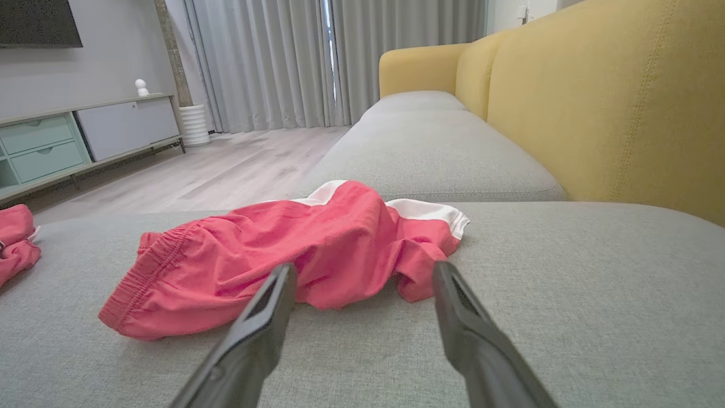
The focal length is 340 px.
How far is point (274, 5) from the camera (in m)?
3.23
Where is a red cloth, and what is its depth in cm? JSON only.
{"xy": [354, 240], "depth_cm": 23.9}
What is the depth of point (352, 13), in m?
3.17
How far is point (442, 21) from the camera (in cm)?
309.9
